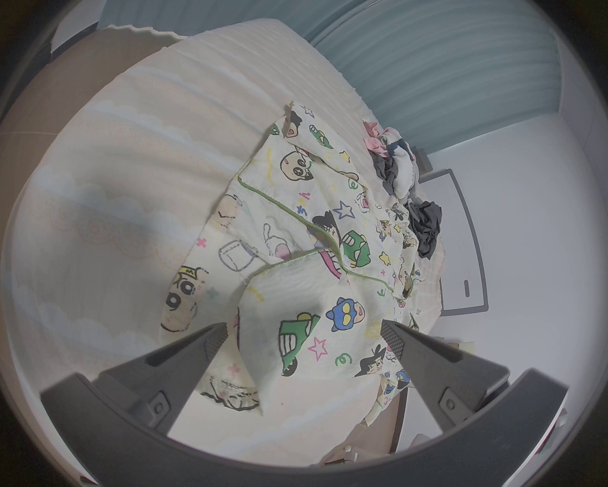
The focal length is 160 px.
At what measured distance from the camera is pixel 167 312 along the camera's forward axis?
0.076 meters

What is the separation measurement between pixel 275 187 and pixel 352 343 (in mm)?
193

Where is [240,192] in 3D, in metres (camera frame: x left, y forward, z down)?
(0.053, 0.128, -0.042)

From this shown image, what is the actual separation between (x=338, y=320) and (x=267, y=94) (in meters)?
0.324

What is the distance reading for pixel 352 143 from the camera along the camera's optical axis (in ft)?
1.237

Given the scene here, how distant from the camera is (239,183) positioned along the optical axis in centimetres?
12.9

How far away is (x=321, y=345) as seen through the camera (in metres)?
0.149

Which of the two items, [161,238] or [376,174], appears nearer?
[161,238]

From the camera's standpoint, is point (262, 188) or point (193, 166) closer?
point (193, 166)

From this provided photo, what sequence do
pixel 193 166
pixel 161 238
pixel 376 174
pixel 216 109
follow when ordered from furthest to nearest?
pixel 376 174 → pixel 216 109 → pixel 193 166 → pixel 161 238

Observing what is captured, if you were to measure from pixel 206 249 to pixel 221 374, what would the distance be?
8.8 centimetres

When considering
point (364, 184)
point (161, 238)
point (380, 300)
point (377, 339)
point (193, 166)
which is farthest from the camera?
point (364, 184)

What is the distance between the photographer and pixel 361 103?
741mm

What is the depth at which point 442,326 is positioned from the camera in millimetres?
1082

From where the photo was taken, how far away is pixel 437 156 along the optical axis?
57.91 inches

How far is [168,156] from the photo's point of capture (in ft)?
0.315

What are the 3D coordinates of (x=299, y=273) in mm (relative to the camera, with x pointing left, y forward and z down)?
(4, 129, 24)

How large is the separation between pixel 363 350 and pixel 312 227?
0.157m

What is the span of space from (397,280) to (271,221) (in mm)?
296

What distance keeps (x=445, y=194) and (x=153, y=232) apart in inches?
82.85

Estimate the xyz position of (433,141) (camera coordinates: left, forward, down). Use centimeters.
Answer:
(-149.2, 138.9, -116.5)

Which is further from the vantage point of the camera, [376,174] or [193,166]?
[376,174]

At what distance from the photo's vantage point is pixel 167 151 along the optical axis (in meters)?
0.095
